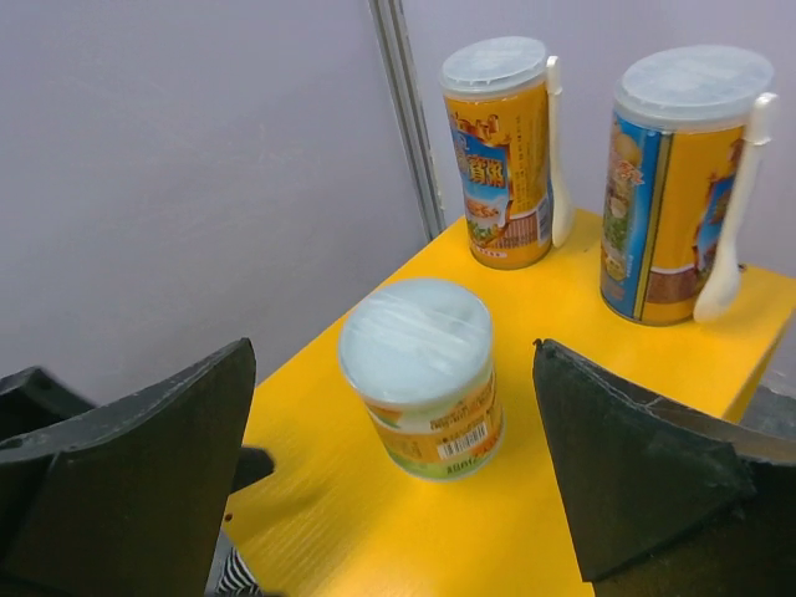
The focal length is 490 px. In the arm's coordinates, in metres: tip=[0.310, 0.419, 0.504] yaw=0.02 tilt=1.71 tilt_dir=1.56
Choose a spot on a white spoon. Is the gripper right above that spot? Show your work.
White spoon: pixel (723, 285)
Spot straight below the gripper: (456, 535)
Gap right in the image ≈ 0.160 m
Gap up in the image ≈ 0.096 m
Image right, in the arm's axes = (cos(yaw), sin(yaw)) = (cos(0.02), sin(0.02)) = (1.000, 0.020)
Image up, in the arm's axes = (-sin(yaw), cos(yaw)) = (-0.020, 1.000)
Move = gap right × image right + gap up × image up = 0.160 × (1.000, 0.020) + 0.096 × (-0.020, 1.000) = (0.158, 0.099) m
New position = tip + move = (0.310, 0.419) + (0.158, 0.099) = (0.468, 0.518) m
Length of the move = √(0.158² + 0.099²) = 0.186 m
Lined up (within 0.02 m)? 0.186 ≥ 0.02, so no
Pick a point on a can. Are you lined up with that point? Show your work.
Can: pixel (684, 98)
Spot straight below the gripper: (456, 535)
Gap right in the image ≈ 0.132 m
Gap up in the image ≈ 0.116 m
Image right, in the arm's axes = (cos(yaw), sin(yaw)) = (cos(0.02), sin(0.02)) = (1.000, 0.020)
Image up, in the arm's axes = (-sin(yaw), cos(yaw)) = (-0.020, 1.000)
Move = gap right × image right + gap up × image up = 0.132 × (1.000, 0.020) + 0.116 × (-0.020, 1.000) = (0.130, 0.119) m
New position = tip + move = (0.310, 0.419) + (0.130, 0.119) = (0.440, 0.538) m
Length of the move = √(0.130² + 0.119²) = 0.176 m
Lined up (within 0.02 m)? 0.176 ≥ 0.02, so no
